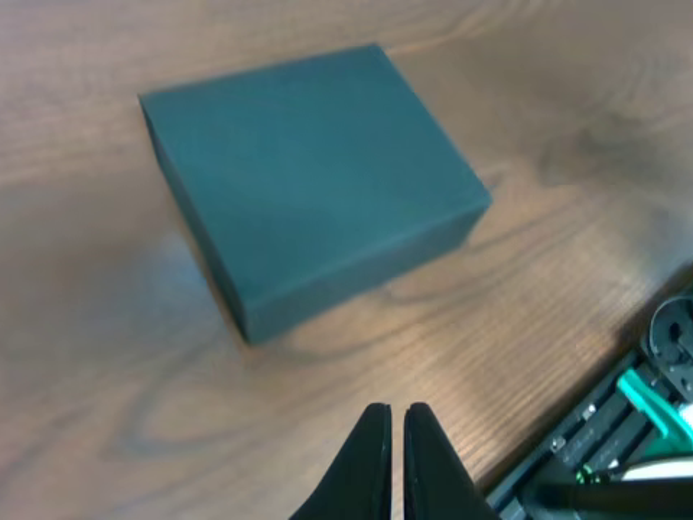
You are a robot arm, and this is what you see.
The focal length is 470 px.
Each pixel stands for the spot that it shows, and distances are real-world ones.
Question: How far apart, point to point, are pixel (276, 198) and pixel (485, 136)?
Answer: 11.2 inches

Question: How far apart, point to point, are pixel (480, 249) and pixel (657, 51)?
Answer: 19.5 inches

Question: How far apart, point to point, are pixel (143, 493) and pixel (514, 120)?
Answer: 19.3 inches

